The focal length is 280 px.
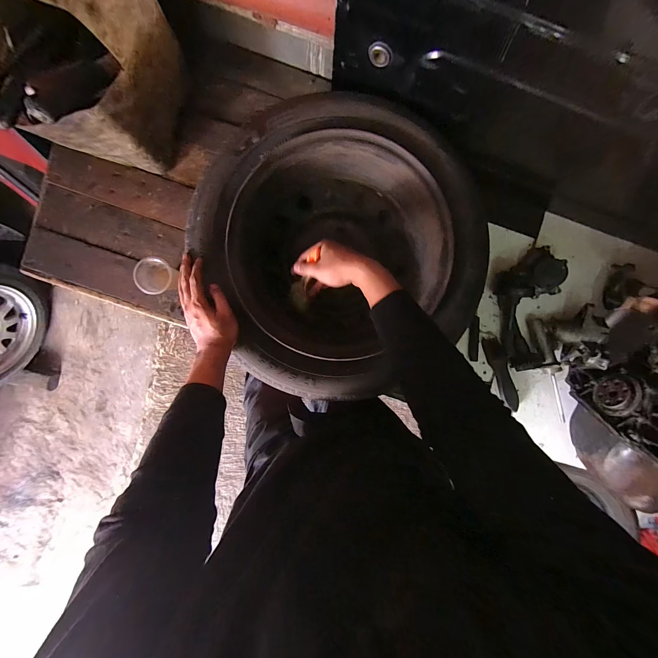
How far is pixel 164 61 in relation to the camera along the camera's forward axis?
509mm

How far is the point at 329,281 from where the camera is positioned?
42.9cm

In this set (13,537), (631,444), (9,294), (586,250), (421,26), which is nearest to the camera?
(421,26)

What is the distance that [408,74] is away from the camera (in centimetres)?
43.6

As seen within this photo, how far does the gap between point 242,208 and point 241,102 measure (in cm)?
30.9

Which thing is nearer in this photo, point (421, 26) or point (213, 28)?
point (421, 26)

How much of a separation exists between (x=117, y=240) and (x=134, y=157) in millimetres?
181

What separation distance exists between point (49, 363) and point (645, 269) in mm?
2178

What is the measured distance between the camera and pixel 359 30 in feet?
1.30

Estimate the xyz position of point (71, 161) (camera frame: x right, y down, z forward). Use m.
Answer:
(-0.558, -0.363, 0.614)

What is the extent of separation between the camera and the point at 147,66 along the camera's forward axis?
0.47 m

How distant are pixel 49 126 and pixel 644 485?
121.1cm

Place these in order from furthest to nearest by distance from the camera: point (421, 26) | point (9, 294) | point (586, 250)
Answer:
point (9, 294) > point (586, 250) > point (421, 26)

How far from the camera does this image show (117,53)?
41.3 centimetres

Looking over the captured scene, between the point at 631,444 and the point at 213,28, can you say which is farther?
the point at 213,28

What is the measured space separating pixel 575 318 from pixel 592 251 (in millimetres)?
171

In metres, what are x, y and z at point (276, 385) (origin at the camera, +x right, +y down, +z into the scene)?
(-0.094, 0.101, 0.507)

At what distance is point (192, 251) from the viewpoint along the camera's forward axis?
48.0 cm

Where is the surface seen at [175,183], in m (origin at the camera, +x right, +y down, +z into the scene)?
(-0.348, -0.330, 0.643)

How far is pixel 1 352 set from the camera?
1.17 metres

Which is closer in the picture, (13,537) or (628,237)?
(628,237)

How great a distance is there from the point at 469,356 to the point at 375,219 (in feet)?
1.24

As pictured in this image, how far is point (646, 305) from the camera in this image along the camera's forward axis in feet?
2.00
